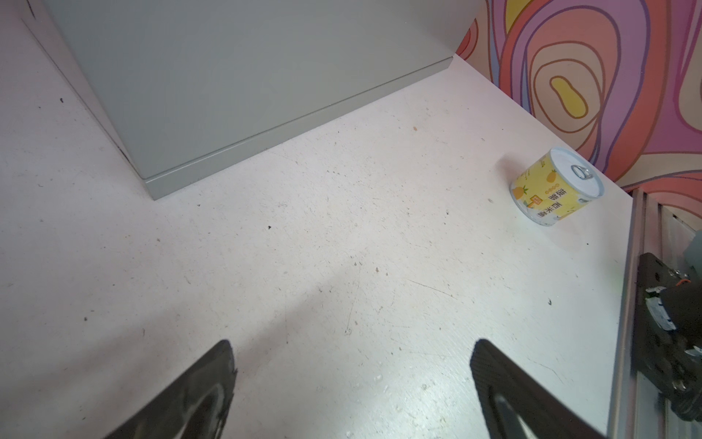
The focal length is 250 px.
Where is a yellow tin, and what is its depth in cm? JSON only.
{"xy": [559, 183], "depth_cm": 28.5}
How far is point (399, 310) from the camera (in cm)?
20.6
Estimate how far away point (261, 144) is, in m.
0.24
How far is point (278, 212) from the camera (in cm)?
21.8
